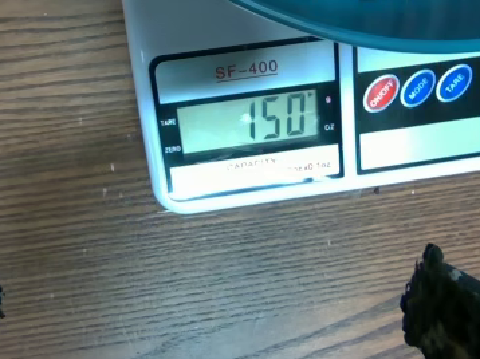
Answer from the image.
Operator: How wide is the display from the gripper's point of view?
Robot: 1.8 cm
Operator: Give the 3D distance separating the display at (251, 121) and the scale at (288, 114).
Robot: 1.4 cm
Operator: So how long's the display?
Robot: 5.2 cm
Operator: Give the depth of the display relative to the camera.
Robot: 16.2 cm
